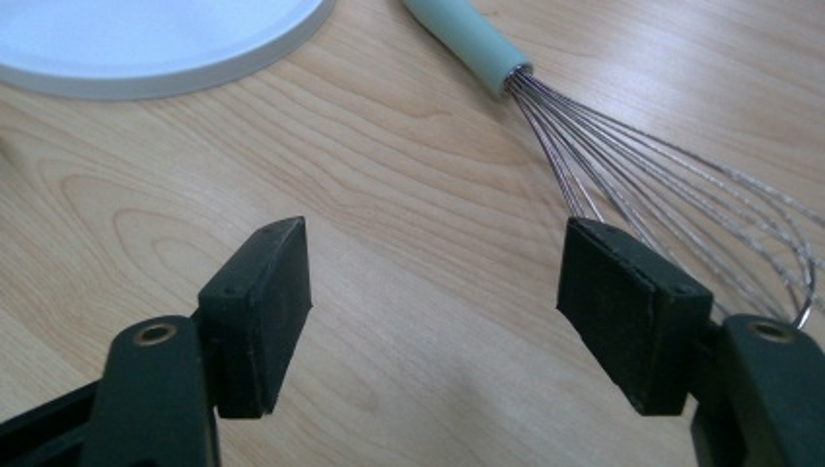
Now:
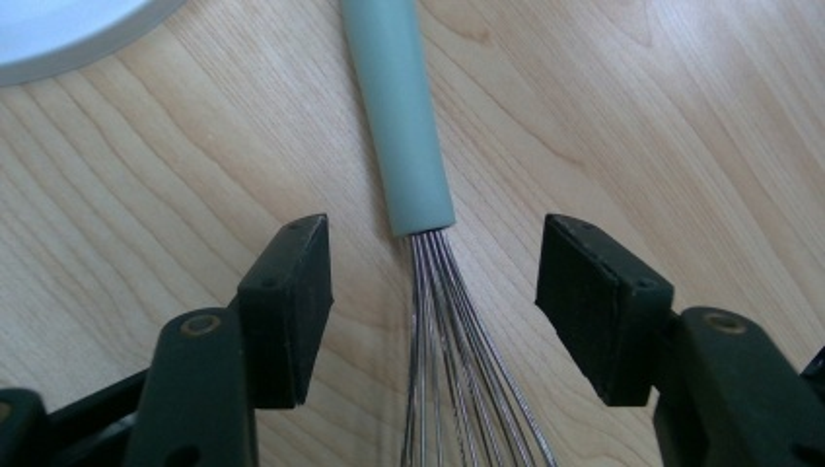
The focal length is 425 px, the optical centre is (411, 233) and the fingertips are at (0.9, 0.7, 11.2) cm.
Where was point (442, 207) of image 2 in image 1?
[513, 53]
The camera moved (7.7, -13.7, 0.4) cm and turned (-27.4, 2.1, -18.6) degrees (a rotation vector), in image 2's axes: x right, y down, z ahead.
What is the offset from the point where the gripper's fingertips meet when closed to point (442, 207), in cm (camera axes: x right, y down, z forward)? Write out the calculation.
Match in image 1: (513, 53)
Lens distortion: small
With the camera's turn undone = (513, 53) rotated by (27.4, -2.1, 18.6) degrees = (646, -201)
Disparity in y = -201 − 207 = -408 px
Pixels from centre = -201 − 233 = -434 px
Depth = (focal length × move down − pixels from centre × move ahead) ÷ disparity = (425 × (-13.7) − (-434) × 0.4) ÷ (-408) = (-5822.5 − (-173.6)) ÷ (-408) = -5648.9 ÷ (-408) = 13.8 cm
Right of the camera = (x − centre x) × depth ÷ focal length = (442 − 411) × 13.8 ÷ 425 = 1.0 cm
Down from the camera = (y − centre y) × depth ÷ focal length = (207 − 233) × 13.8 ÷ 425 = -0.8 cm
From the fingertips = (right, down, depth) − fingertips = (1.0, -0.8, 13.8) − (0.9, 0.7, 11.2) = (0.1, -1.5, 2.6) cm
Is that point where the fingertips would close? no
